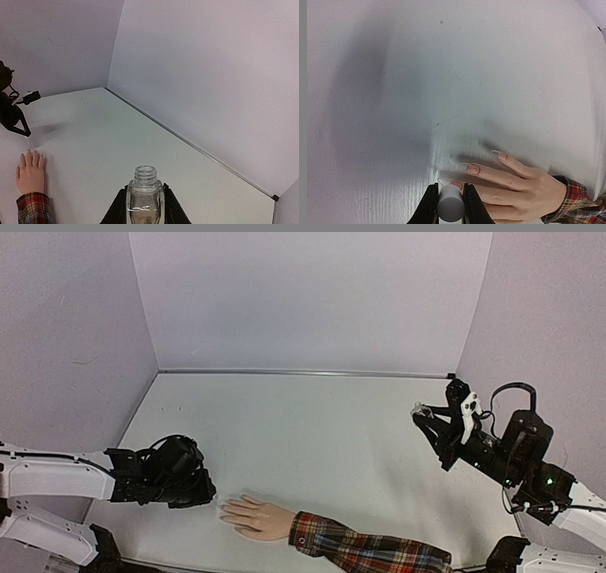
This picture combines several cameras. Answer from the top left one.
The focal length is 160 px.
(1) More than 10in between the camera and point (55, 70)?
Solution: Yes
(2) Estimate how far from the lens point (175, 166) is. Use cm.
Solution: That's 53.5cm.
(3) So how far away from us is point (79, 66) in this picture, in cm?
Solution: That's 82.7cm.
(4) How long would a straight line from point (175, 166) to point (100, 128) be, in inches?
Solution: Roughly 12.6in in a straight line.
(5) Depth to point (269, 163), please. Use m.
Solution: Estimated at 0.489m.
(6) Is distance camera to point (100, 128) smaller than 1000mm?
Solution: Yes
